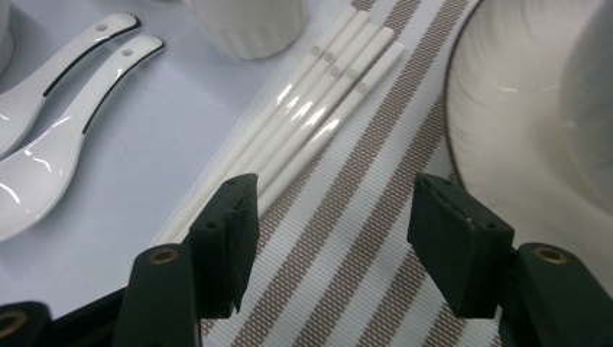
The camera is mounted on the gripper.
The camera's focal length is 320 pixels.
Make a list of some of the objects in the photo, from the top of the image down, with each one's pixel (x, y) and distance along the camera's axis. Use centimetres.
- white chopstick: [357, 23]; 16.7 cm
- white ceramic cup: [245, 29]; 14.8 cm
- white chopstick: [386, 61]; 16.0 cm
- white plate: [508, 64]; 14.9 cm
- white ceramic spoon: [20, 104]; 16.8 cm
- white chopstick: [278, 142]; 15.4 cm
- white chopstick: [286, 148]; 15.3 cm
- white ceramic spoon: [33, 178]; 15.5 cm
- white chopstick: [177, 227]; 14.9 cm
- striped placemat: [336, 265]; 14.1 cm

